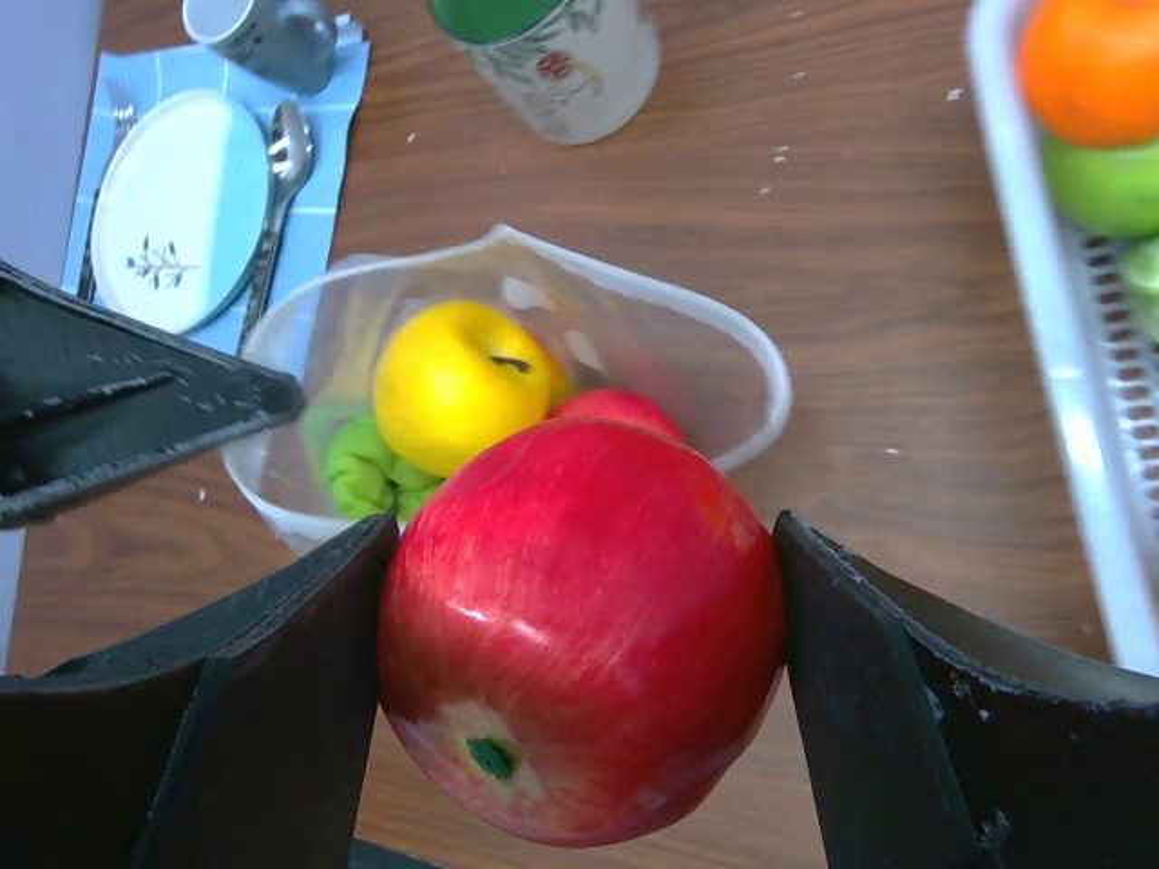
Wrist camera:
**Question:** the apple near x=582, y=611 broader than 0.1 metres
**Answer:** No

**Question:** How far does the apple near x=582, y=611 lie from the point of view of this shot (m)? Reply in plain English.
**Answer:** Relative to the camera, the apple near x=582, y=611 sits at a depth of 0.106 metres.

